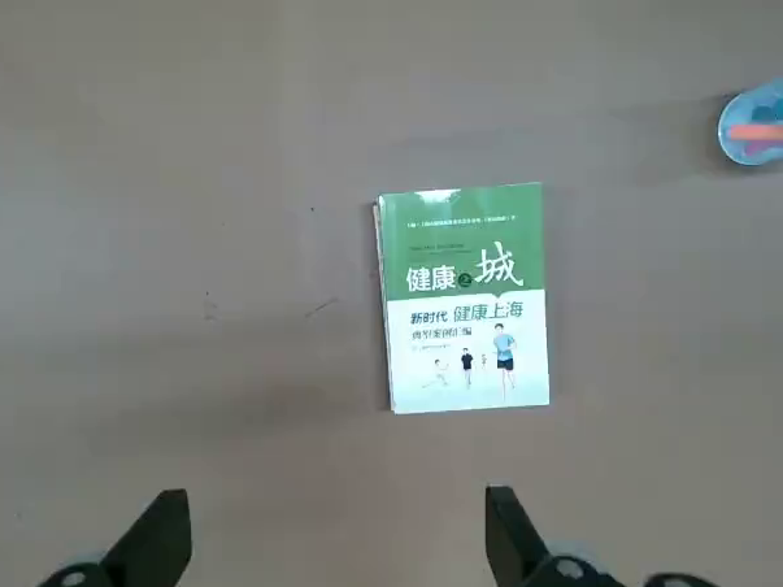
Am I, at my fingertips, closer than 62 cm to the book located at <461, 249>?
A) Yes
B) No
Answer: A
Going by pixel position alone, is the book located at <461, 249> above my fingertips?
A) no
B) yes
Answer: B
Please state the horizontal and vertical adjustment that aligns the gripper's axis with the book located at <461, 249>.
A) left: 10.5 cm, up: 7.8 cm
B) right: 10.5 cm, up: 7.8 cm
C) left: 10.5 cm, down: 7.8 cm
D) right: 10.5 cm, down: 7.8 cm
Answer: B
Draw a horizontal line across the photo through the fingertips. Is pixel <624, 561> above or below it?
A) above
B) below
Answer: B
